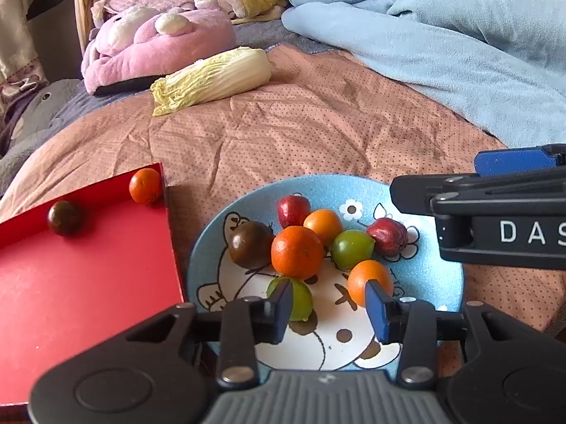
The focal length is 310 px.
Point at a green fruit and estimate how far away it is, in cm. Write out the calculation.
Position in the image: (352, 247)
Edges: (332, 258), (371, 237)
Apparent size = √((371 − 332)² + (258 − 237)²) = 44 px
Real size ≈ 3.3 cm
Distance from the camera = focal length × real size ÷ apparent size = 310 × 3.3 ÷ 44 = 23.2 cm
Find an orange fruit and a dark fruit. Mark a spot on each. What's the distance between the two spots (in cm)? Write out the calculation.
Orange fruit: pixel (297, 249), depth ≈ 21.7 cm
Dark fruit: pixel (251, 240), depth ≈ 22.7 cm
Difference in the image plane ≈ 3.7 cm
Depth difference = 22.7 − 21.7 = 1.0 cm
Distance = √(difference in the image plane² + depth difference²) = √(3.7² + 1.0²) = 3.8 cm
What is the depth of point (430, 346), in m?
0.070
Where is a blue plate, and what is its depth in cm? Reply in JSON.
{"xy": [336, 338], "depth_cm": 19.7}
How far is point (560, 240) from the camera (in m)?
0.064
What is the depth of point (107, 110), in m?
0.444
